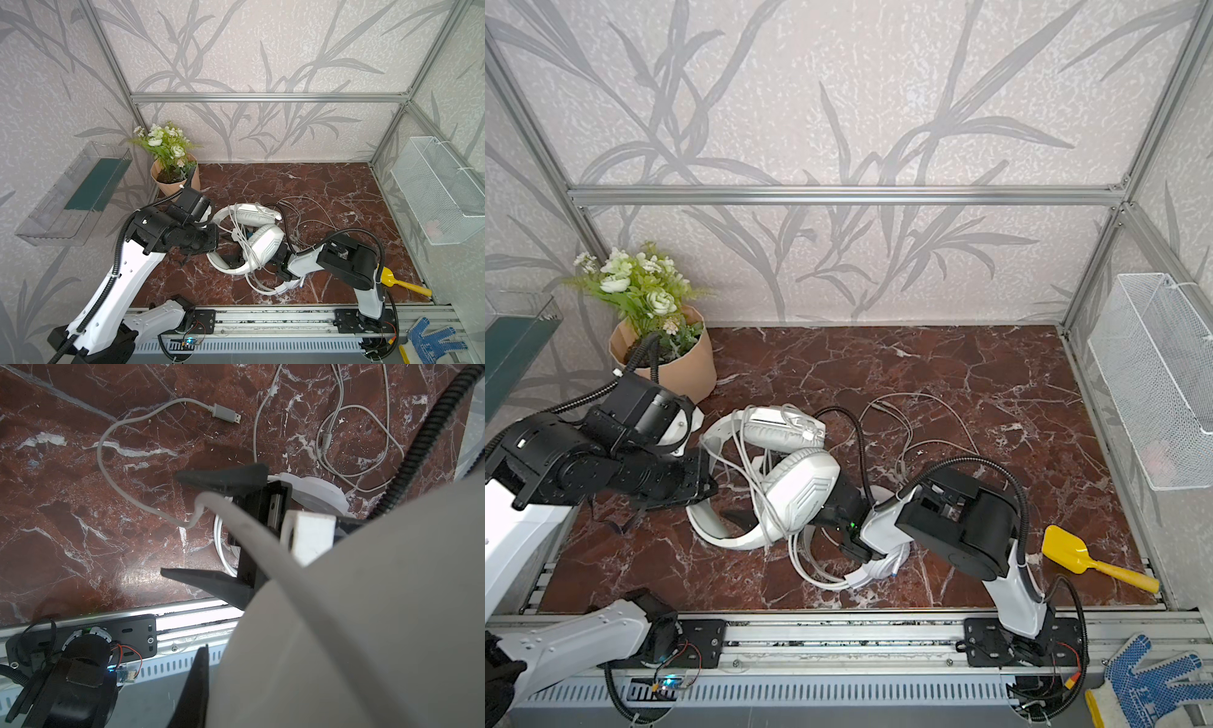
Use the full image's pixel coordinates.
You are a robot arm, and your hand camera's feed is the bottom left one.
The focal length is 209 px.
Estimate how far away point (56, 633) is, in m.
0.31
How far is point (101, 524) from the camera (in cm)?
30.7
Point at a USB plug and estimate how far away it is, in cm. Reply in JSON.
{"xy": [226, 416], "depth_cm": 33.3}
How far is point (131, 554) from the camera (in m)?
0.33
